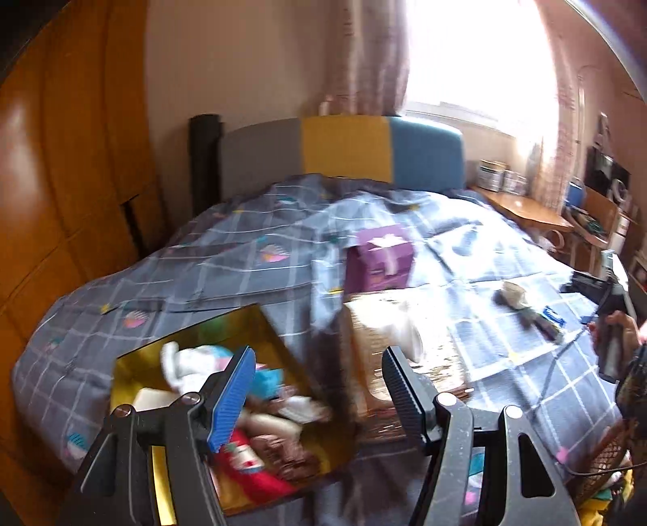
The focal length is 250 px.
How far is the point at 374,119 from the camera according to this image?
0.892m

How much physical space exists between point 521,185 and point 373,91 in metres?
1.126

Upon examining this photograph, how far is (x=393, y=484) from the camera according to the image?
0.646 ft

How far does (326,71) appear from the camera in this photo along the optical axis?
90.2cm

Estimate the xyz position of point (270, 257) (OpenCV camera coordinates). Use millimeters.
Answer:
(-114, -60, 591)

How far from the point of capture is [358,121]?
0.893 meters

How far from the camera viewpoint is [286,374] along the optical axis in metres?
0.331

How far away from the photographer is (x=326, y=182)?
0.966m

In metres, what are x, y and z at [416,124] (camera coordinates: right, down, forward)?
(0.442, -0.707, 0.884)

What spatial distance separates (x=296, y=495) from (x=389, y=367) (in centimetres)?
19.9

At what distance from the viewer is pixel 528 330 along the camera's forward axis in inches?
14.15

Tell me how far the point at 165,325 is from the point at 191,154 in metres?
0.972

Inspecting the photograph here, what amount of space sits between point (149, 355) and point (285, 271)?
33.5cm

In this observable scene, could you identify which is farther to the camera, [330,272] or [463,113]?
[463,113]

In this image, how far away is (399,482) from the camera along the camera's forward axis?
198 mm

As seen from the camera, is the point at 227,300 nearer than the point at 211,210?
Yes

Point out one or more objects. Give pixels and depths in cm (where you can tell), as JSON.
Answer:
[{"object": "ornate gold tissue box", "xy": [404, 348]}, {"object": "wooden wardrobe", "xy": [61, 181]}, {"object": "purple tissue box", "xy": [379, 259], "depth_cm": 33.9}, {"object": "gold tin", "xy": [138, 365], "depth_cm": 32.2}]

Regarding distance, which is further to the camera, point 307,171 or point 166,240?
point 166,240
